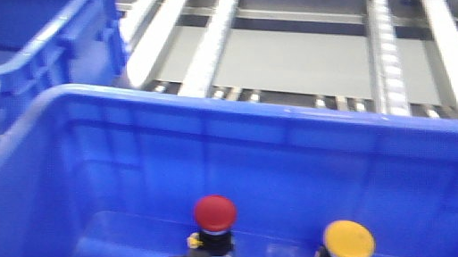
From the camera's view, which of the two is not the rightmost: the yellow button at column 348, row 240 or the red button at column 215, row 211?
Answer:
The red button.
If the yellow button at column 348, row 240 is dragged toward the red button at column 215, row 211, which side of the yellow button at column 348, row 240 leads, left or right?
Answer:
Left.
